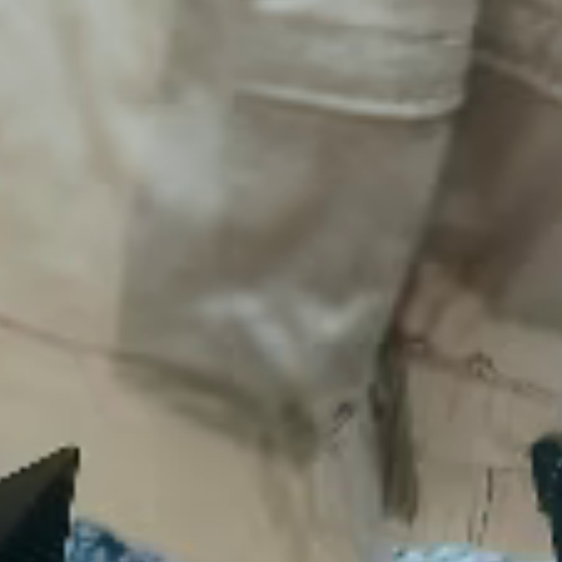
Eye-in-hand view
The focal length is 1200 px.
est. distance the surface at (57, 136) to the surface at (57, 251) (cm): 2.0
camera-to-surface at (82, 256) distance (cm): 20.1
distance from camera to the surface at (27, 290) (cm): 21.0
the surface at (37, 87) observed depth (cm): 19.5
depth at the surface at (57, 136) (cm): 19.6
viewer distance to the surface at (87, 305) (cm): 20.3
the surface at (111, 67) observed depth (cm): 18.5
